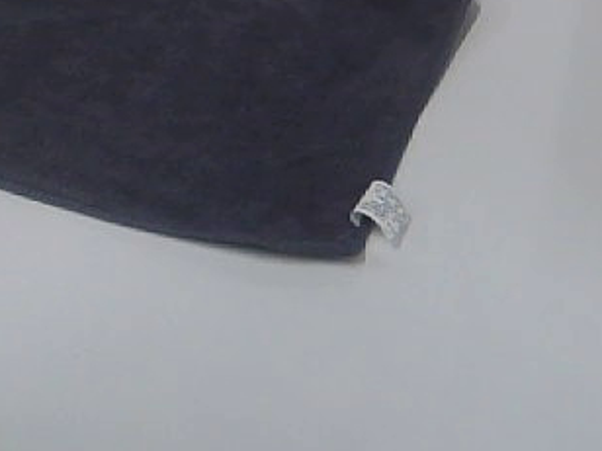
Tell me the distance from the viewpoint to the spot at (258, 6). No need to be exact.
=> Close to 56 cm.
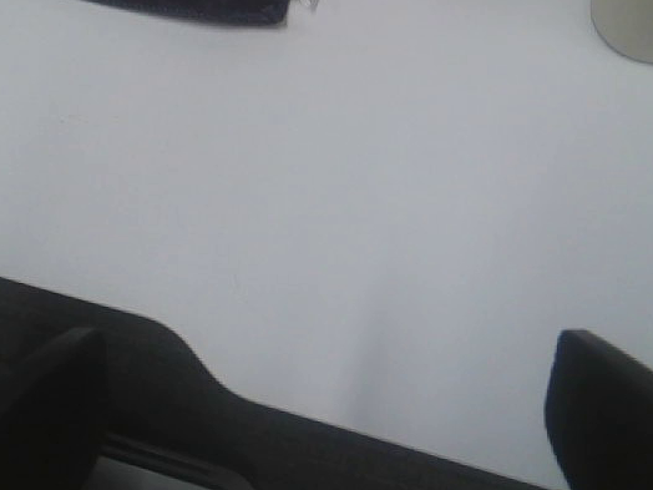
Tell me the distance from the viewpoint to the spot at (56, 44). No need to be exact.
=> Close to 32 cm.
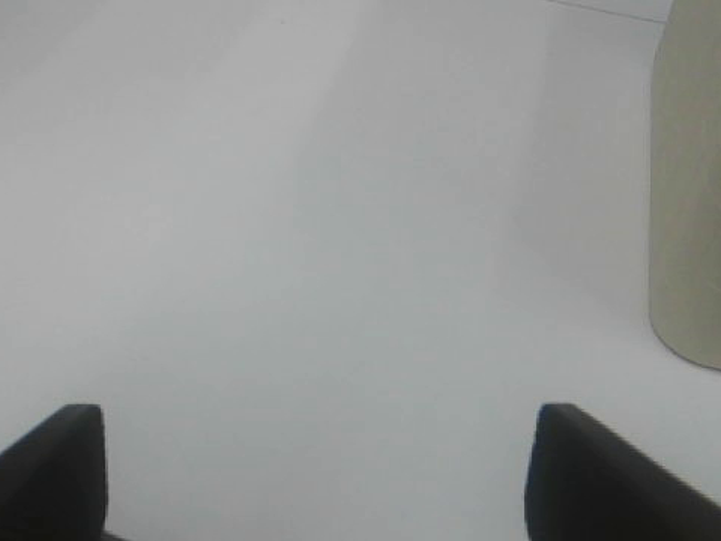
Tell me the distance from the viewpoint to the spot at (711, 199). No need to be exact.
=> Close to 36 cm.
